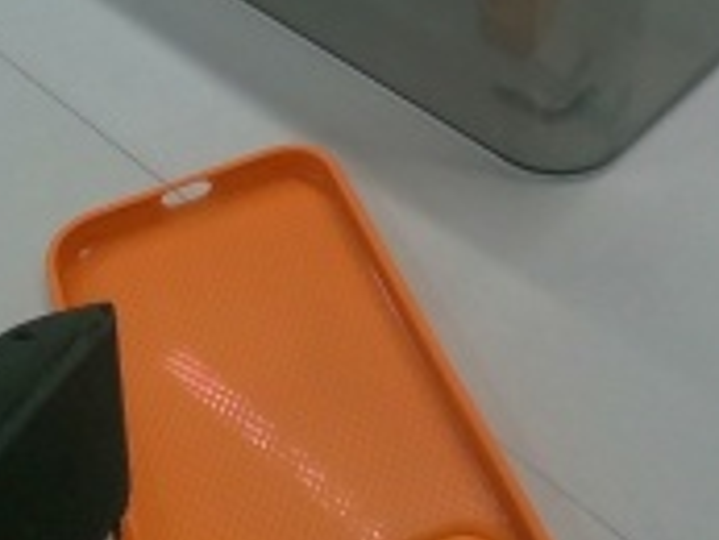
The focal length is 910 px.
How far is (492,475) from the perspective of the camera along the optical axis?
17.8 cm

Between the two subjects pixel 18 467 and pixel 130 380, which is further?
pixel 130 380

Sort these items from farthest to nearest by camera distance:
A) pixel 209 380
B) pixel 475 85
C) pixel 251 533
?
pixel 475 85
pixel 209 380
pixel 251 533

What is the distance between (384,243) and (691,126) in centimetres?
8.8

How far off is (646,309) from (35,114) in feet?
0.59

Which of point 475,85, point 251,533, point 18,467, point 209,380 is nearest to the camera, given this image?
point 18,467

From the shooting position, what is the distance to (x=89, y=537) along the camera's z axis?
0.09 metres

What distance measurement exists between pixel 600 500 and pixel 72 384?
12.6 centimetres

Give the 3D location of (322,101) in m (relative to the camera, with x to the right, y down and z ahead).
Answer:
(-0.010, -0.047, 0.257)

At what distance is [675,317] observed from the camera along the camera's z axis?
20.3cm

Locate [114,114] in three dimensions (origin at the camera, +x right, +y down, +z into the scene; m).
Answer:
(-0.070, -0.045, 0.265)

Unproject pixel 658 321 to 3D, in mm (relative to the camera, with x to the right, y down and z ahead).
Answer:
(68, 12, 203)

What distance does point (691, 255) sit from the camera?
0.698 feet

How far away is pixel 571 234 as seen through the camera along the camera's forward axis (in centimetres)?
22.0

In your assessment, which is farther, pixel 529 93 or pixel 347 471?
pixel 529 93

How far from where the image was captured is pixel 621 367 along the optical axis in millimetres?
196

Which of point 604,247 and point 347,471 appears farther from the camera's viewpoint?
point 604,247

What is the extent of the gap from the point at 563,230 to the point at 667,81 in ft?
0.15

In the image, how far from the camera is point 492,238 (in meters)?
0.22

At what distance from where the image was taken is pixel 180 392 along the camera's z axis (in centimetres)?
20.2

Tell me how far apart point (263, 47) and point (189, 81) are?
2.5 cm

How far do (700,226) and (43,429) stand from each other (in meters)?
0.18

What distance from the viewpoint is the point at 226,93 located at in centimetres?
26.4
